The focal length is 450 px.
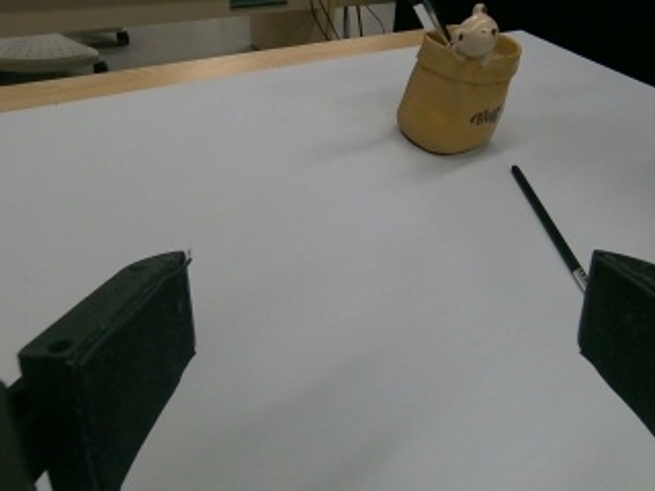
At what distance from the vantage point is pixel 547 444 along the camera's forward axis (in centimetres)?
18.5

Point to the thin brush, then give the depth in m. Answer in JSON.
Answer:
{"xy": [545, 224], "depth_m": 0.294}

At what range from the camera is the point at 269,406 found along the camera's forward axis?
188mm

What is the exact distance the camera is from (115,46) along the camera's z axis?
76.69 inches

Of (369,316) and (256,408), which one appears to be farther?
(369,316)

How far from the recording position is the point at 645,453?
18.6cm

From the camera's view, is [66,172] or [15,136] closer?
[66,172]

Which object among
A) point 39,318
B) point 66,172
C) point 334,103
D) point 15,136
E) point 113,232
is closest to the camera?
point 39,318

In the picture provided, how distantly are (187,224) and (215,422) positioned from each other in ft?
0.414

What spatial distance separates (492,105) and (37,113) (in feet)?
1.130

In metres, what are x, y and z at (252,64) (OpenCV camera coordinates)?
(-0.083, -0.201, 0.495)

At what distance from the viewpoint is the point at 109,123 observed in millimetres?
341

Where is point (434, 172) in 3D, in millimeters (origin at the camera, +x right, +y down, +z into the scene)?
(81, -55, 332)

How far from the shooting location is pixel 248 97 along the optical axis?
1.297 ft

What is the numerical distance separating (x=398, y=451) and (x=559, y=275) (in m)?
0.154

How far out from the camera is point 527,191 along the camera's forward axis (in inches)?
12.58

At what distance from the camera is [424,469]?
0.571 feet

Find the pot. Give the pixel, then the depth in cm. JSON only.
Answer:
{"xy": [457, 93], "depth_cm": 31.6}

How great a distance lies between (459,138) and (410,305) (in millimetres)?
164
